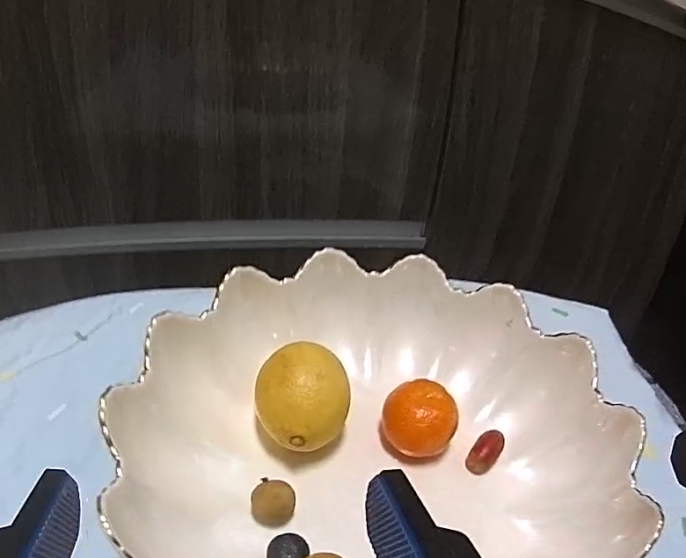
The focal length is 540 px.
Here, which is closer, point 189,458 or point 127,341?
point 189,458

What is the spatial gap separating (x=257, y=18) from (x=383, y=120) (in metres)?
0.173

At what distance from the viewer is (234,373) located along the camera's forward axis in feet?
1.021

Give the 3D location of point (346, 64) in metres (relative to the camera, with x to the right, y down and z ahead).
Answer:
(0.012, -0.220, 0.531)

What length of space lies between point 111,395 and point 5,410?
11.9 centimetres

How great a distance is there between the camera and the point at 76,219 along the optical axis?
1.844 feet

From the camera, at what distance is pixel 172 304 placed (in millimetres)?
398

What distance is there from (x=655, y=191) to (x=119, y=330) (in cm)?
72.8

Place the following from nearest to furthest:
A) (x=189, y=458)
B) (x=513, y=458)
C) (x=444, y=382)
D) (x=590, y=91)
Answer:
(x=189, y=458), (x=513, y=458), (x=444, y=382), (x=590, y=91)

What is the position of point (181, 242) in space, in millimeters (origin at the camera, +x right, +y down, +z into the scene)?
(-182, -43, 598)

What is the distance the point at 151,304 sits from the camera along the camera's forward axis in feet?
1.291

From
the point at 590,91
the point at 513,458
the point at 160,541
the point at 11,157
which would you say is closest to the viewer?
the point at 160,541

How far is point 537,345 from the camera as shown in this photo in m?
0.329

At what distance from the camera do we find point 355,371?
1.148 feet

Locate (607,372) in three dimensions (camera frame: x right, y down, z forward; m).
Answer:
(0.210, 0.065, 0.385)

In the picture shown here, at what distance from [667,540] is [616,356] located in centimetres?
16.1

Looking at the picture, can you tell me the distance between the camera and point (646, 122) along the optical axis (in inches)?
24.75

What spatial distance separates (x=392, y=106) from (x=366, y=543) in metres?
0.448

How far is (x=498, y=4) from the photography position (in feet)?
1.695

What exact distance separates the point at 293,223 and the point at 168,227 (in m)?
0.144

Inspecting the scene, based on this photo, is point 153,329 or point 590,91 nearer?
point 153,329

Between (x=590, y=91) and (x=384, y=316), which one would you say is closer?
(x=384, y=316)

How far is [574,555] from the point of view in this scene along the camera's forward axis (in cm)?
24.1
